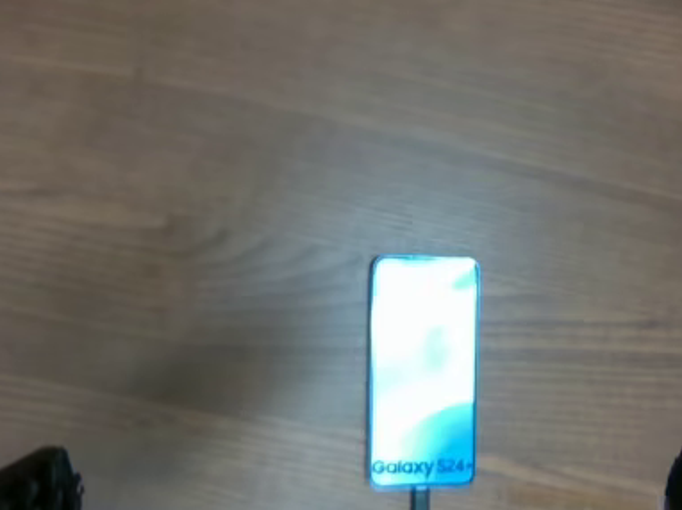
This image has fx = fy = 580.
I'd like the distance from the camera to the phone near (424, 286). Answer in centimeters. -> 40.1 centimeters
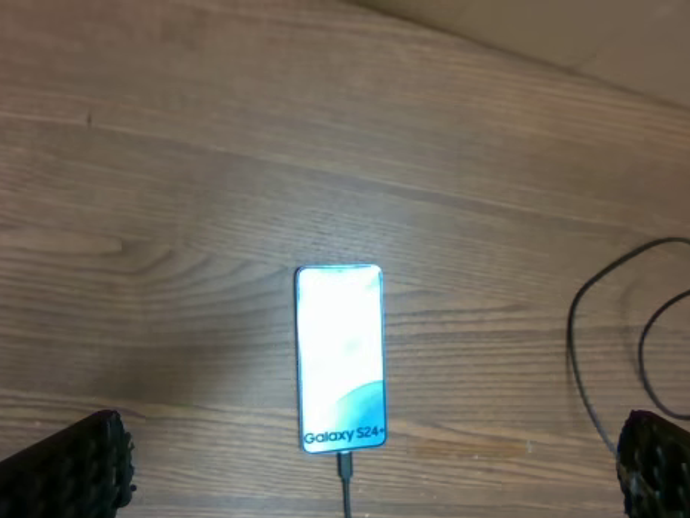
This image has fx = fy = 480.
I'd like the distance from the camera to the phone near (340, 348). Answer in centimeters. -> 41.5 centimeters
